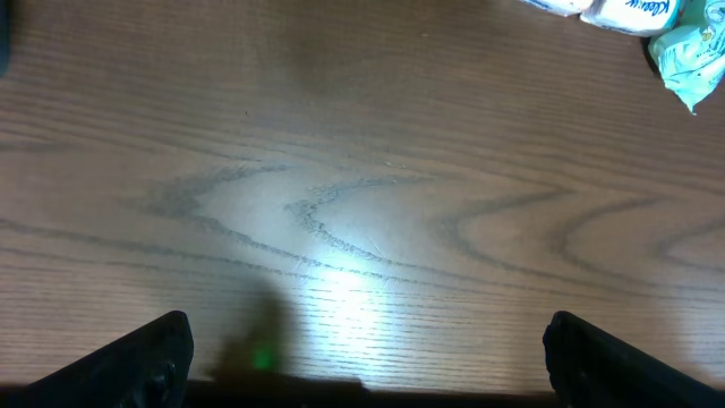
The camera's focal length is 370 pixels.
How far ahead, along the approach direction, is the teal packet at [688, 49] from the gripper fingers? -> 197 mm more.
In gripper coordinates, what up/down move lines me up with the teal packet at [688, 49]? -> Go 58 mm up.
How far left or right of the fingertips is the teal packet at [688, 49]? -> About 219 mm to the right.
